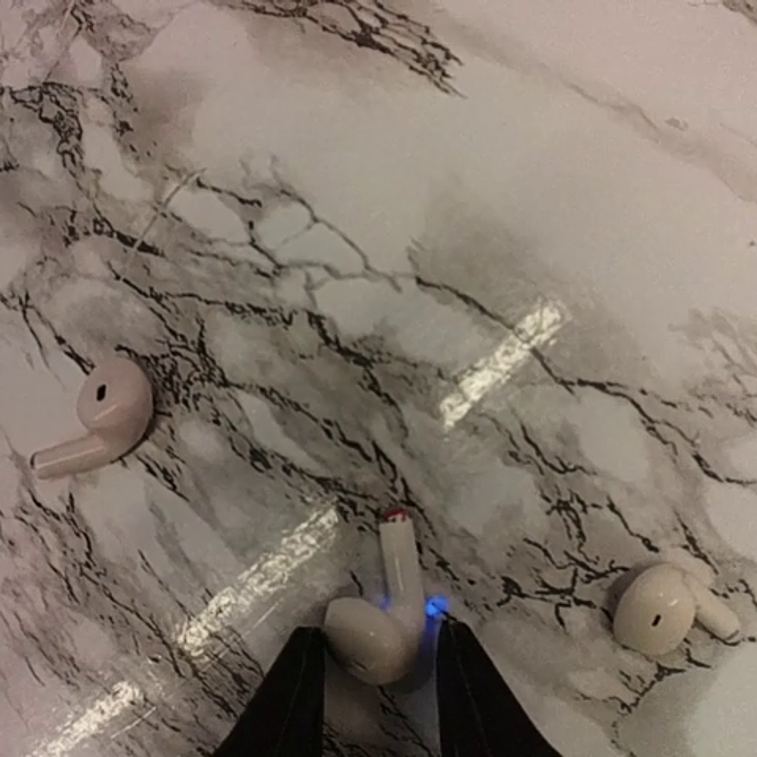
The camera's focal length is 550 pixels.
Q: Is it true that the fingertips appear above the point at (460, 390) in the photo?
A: No.
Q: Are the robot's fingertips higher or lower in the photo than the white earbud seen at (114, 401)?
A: In the photo, the robot's fingertips appear lower than the white earbud seen at (114, 401).
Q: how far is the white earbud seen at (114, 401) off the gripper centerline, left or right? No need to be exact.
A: To be in line with the white earbud seen at (114, 401), the fingertips should slide 2 inches left.
